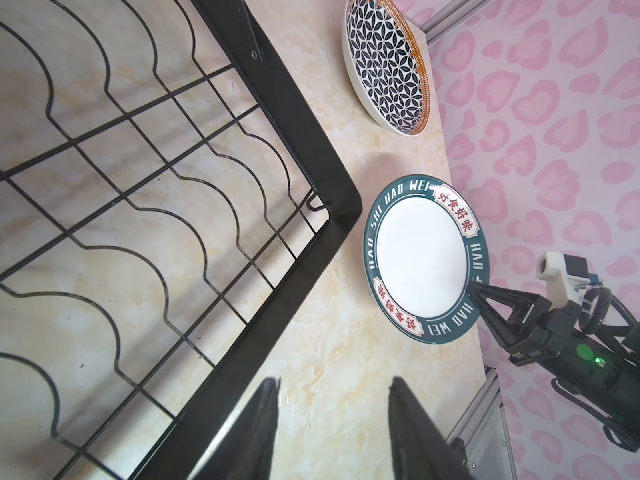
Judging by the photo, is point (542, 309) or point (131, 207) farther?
point (542, 309)

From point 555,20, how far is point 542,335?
1.709 feet

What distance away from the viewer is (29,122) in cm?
16.4

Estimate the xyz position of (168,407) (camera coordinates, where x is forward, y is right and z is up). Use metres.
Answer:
(0.195, -0.107, -0.111)

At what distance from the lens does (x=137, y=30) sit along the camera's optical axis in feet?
0.674

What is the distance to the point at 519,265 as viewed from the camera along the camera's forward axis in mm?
539

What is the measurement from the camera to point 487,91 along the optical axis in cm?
54.4

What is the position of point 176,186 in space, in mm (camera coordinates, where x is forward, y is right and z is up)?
(209, -108, 38)

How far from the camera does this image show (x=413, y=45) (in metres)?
0.445

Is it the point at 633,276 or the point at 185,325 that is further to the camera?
the point at 633,276

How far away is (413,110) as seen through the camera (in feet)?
1.455

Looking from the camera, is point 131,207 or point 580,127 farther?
point 580,127

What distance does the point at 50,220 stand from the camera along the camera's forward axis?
162mm

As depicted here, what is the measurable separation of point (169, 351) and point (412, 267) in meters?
0.267

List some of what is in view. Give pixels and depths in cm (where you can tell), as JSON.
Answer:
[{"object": "dish rack", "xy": [288, 287]}, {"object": "geometric plate", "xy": [386, 67], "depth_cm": 42.8}, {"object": "teal-lettered plate", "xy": [418, 257], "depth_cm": 34.1}]

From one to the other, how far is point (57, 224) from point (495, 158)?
668 mm

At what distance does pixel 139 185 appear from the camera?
0.625 feet

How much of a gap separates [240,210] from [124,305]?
0.104m
